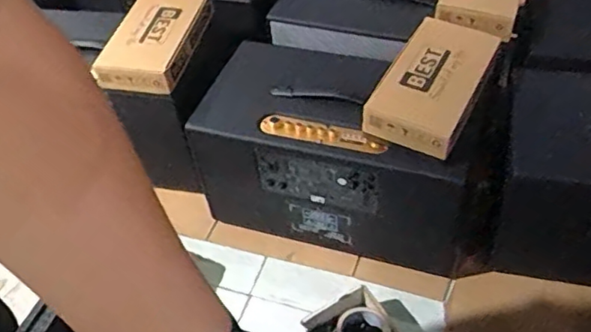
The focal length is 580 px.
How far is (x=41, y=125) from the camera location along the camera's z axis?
0.258 metres

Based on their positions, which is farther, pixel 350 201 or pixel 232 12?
pixel 232 12

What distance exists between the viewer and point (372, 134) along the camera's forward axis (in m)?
0.965

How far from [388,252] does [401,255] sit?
0.083ft

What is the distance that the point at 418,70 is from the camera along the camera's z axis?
97.4cm

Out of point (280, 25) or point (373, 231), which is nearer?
point (373, 231)

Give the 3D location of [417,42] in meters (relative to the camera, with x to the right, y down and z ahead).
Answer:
(0.218, -0.221, 1.046)

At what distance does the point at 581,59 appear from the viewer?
1.117m

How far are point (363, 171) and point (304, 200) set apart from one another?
14.9 cm

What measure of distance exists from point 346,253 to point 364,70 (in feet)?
1.168

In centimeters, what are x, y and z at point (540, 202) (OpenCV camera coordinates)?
(38.3, 5.7, 91.4)

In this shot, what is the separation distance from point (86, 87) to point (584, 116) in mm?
991

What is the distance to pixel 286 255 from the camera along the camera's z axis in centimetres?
118.9

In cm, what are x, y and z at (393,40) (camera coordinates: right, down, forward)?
(19.3, -24.7, 115.0)

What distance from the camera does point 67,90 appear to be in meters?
0.263

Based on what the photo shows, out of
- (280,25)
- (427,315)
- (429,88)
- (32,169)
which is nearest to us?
(32,169)

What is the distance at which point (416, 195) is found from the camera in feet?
3.165

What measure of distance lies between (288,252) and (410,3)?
58.7 centimetres

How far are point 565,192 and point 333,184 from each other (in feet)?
1.206

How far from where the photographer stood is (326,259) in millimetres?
1157

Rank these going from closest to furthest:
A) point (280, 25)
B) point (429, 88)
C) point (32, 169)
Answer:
point (32, 169) < point (429, 88) < point (280, 25)

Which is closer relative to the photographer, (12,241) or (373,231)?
(12,241)

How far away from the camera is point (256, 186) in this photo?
1107 millimetres
